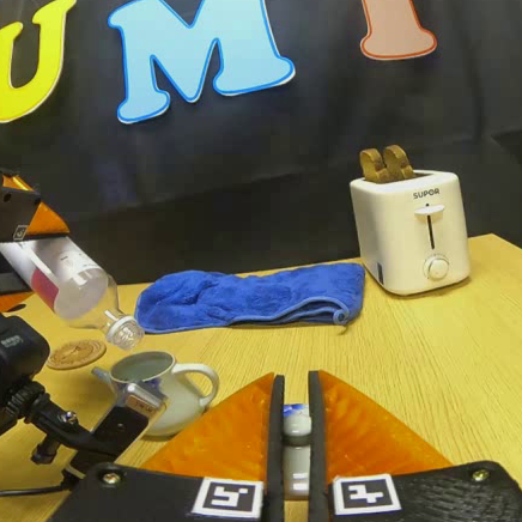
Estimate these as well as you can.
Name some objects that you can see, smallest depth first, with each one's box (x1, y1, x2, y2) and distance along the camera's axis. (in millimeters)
white ceramic mug: [92, 351, 219, 438], 270 mm
round wooden coaster: [47, 340, 107, 370], 412 mm
white toaster: [350, 170, 471, 295], 444 mm
blue towel: [135, 263, 365, 333], 446 mm

